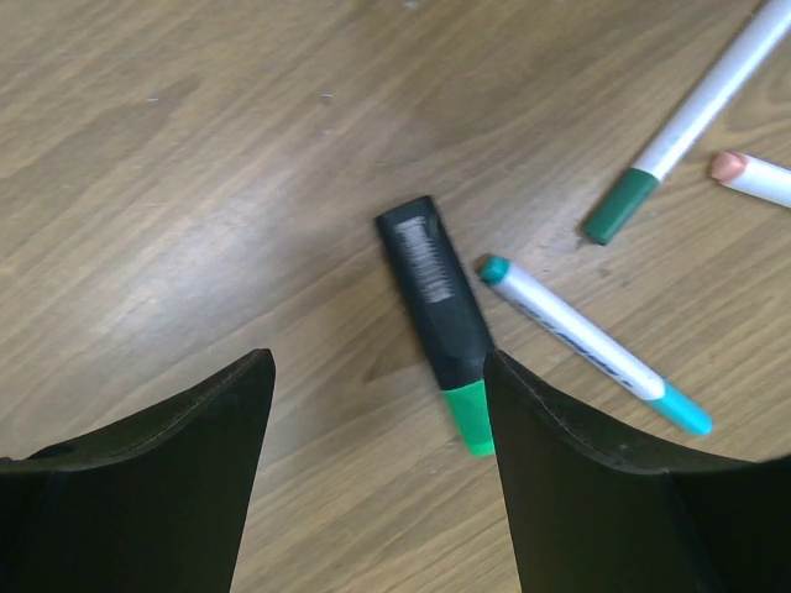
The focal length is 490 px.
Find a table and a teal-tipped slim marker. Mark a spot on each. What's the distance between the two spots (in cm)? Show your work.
Table: at (187, 148), depth ~ 17.9 cm
Teal-tipped slim marker: at (593, 351), depth ~ 19.9 cm
Difference in the image plane ~ 17.7 cm
Depth difference = 19.9 - 17.9 = 2.0 cm
Distance = sqrt(difference in the image plane**2 + depth difference**2) = sqrt(17.7**2 + 2.0**2) = 17.8 cm
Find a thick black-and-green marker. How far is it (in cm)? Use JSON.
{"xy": [435, 303], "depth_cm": 18.3}
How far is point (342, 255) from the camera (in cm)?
19.1
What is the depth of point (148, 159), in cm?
17.9
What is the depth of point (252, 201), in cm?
18.5
